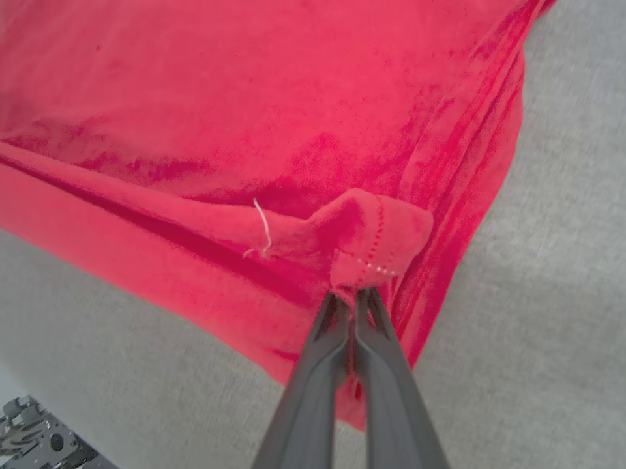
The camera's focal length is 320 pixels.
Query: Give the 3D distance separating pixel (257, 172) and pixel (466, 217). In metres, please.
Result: Looks like 0.108 metres.
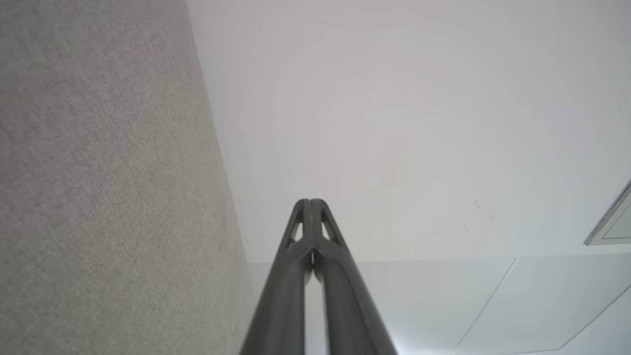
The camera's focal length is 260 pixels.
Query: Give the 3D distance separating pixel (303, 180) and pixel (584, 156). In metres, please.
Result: Looks like 0.666 metres.
